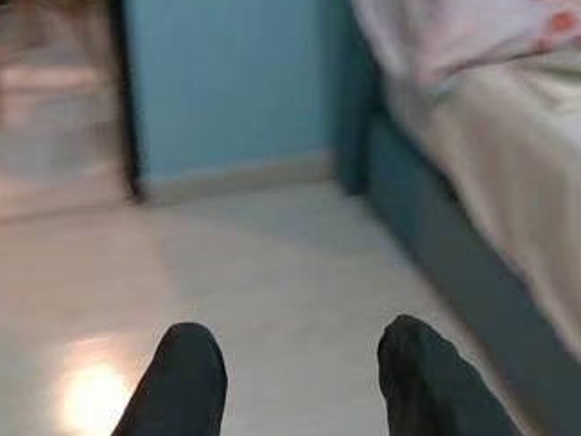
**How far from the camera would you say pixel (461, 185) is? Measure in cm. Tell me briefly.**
Pixel (461, 185) has a depth from the camera of 112.7 cm.

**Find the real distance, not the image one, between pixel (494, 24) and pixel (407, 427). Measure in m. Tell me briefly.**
A straight line from pixel (494, 24) to pixel (407, 427) would be 1.085 m long.

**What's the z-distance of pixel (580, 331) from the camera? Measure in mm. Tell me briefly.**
From the viewpoint of this photo, pixel (580, 331) is 922 mm away.

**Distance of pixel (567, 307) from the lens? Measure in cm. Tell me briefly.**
The z-distance from the camera to pixel (567, 307) is 94.1 cm.

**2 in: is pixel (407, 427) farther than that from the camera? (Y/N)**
Y

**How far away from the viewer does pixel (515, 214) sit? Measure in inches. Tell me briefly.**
Pixel (515, 214) is at a depth of 40.1 in.

